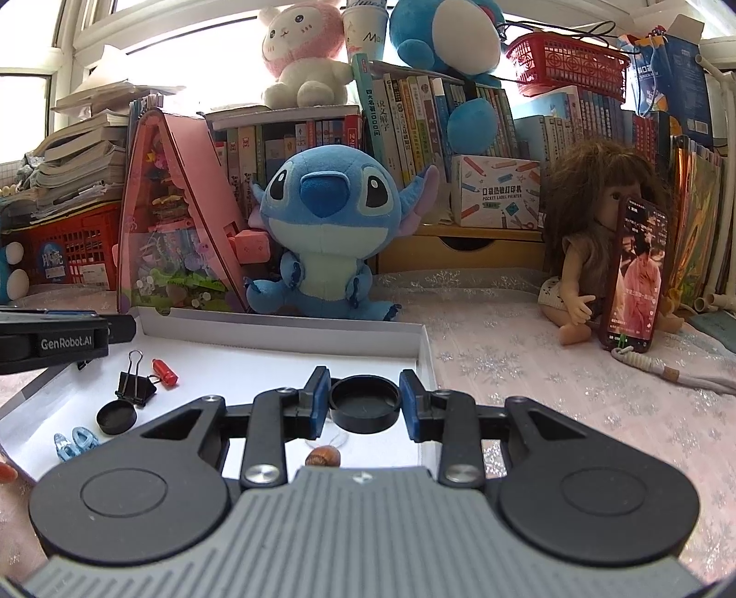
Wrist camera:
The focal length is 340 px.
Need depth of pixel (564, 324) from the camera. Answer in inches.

13.1

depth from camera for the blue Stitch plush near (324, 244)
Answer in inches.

13.1

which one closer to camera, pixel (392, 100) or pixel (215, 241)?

pixel (215, 241)

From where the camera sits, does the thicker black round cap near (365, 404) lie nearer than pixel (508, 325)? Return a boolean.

true

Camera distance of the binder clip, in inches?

8.7

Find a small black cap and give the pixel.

(116, 416)

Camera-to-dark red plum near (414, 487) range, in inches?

dark red plum not found

